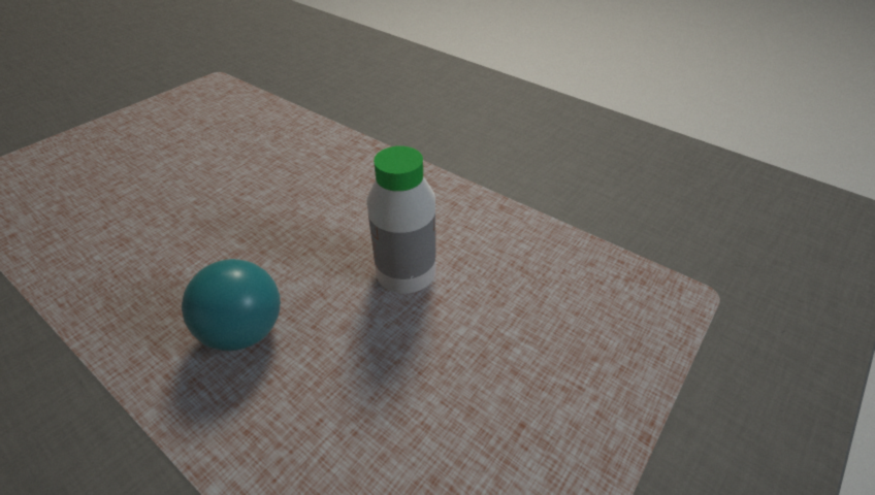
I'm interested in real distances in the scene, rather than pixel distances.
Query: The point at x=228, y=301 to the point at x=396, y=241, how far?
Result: about 11 cm
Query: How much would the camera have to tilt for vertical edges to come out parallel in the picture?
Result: about 44°
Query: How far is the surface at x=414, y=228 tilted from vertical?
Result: about 1°
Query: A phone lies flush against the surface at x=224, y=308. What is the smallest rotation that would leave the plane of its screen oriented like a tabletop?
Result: about 47°
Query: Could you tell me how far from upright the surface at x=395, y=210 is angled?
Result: about 26°
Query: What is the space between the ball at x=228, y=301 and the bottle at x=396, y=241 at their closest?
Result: about 7 cm
